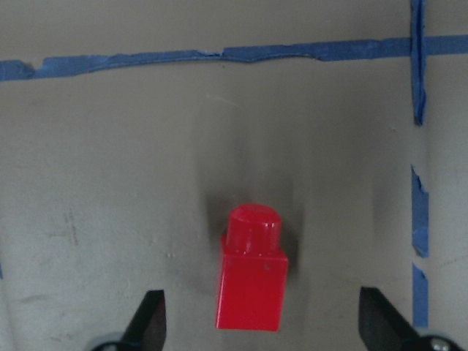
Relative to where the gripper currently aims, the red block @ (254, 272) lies 0.3 cm left and 1.3 cm up.
